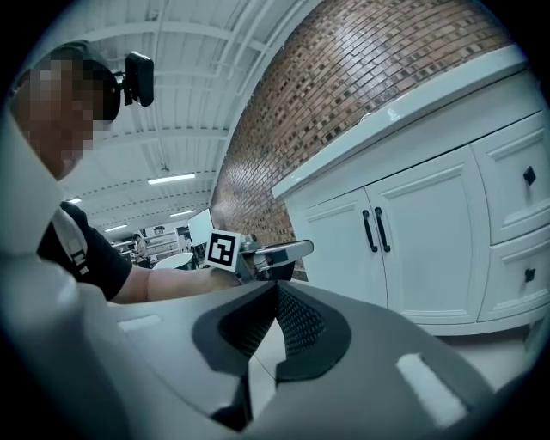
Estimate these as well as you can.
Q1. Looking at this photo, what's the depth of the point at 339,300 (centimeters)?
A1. Roughly 6.4 cm

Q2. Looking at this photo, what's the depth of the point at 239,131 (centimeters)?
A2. Roughly 193.6 cm

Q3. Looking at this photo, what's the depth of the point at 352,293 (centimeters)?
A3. Roughly 38.2 cm

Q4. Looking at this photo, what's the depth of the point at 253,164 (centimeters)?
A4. Roughly 173.4 cm

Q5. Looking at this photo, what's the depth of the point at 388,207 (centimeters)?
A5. Roughly 27.0 cm

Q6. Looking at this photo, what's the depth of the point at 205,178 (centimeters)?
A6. Roughly 338.9 cm

